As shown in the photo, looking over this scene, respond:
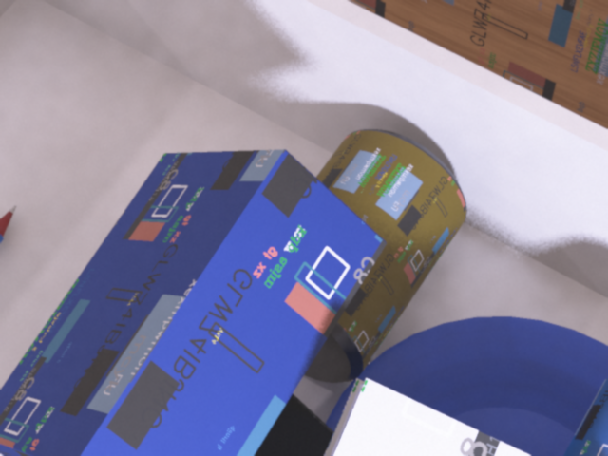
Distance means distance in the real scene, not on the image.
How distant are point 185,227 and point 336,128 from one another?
192 millimetres

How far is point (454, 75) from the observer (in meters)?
0.776

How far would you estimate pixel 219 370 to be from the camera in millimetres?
665

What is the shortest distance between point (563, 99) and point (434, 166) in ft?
1.660

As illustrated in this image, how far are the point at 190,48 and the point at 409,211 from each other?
176mm

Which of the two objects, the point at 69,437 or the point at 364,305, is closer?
the point at 69,437

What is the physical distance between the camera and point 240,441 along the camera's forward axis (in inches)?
26.42

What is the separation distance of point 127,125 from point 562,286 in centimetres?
25.0

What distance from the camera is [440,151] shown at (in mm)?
832

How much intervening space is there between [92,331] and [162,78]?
25.3cm

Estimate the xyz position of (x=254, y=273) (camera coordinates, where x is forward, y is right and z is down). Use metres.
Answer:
(0.672, -0.020, 0.018)

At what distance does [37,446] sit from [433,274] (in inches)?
10.44

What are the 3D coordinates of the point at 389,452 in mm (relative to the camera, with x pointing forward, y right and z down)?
(648, 33, 88)

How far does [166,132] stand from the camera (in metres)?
0.898

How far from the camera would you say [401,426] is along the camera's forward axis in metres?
0.651

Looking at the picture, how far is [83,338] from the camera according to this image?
0.701m

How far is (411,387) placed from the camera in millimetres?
805

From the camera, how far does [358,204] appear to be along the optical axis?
0.786 m

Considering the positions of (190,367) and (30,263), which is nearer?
(190,367)

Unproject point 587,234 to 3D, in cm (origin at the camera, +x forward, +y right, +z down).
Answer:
(81.5, 14.0, 0.3)

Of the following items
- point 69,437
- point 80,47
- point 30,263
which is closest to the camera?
point 69,437

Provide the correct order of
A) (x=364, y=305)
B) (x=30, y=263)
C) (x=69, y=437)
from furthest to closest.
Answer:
(x=30, y=263) > (x=364, y=305) > (x=69, y=437)

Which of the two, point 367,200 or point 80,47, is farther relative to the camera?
point 80,47
